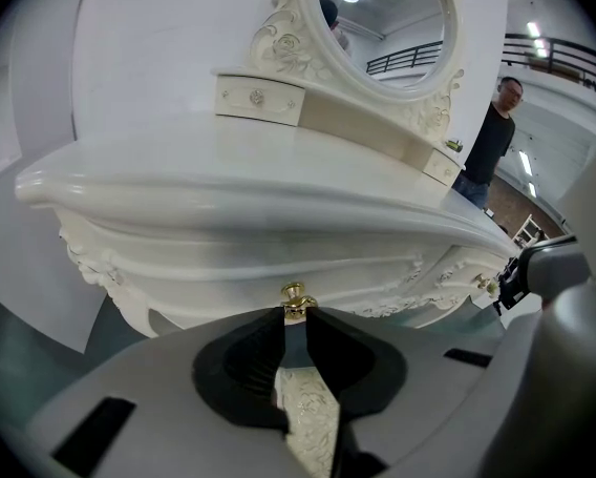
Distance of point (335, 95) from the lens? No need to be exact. 23 cm
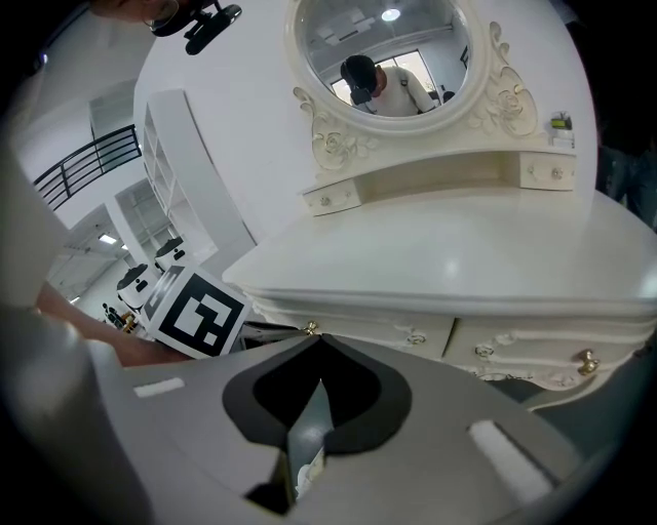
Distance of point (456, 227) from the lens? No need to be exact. 17 cm
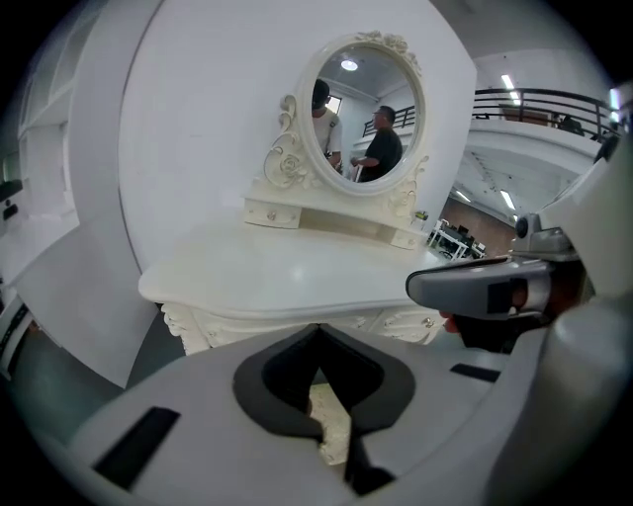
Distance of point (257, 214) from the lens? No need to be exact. 41 cm
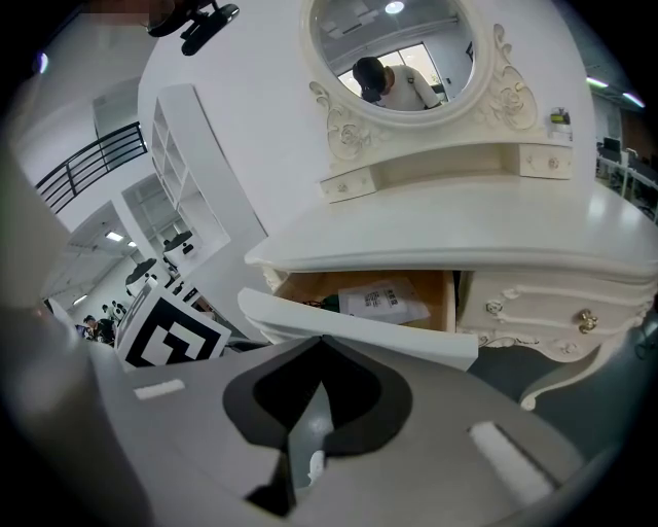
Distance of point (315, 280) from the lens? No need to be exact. 40 cm
